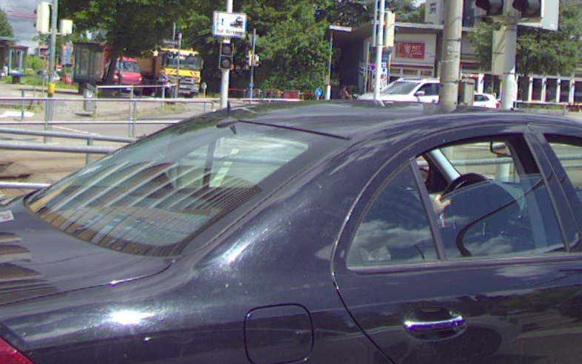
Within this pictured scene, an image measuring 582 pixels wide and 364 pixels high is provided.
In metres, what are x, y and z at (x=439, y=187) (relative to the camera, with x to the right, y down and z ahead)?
(0.81, 0.02, 4.20)

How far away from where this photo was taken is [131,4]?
3005 centimetres

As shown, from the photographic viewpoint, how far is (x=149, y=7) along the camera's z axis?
96.2ft

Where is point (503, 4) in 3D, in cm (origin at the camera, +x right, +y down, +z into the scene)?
(258, -209, 900)

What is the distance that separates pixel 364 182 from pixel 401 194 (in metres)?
0.72

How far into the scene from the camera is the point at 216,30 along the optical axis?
597 inches

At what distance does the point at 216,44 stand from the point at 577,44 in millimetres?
29389

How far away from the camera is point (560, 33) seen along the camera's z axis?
51.0m

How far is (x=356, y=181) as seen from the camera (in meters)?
3.47

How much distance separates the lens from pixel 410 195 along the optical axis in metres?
4.20

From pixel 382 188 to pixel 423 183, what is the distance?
388 mm

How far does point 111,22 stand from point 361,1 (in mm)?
50039

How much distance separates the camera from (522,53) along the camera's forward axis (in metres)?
51.0

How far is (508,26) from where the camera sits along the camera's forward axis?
900 centimetres

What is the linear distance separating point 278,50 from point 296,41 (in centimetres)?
186

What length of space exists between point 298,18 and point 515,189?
5848cm

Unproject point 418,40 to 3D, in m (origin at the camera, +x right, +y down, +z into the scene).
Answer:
(10.35, -11.24, 60.29)

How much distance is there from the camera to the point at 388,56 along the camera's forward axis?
199ft
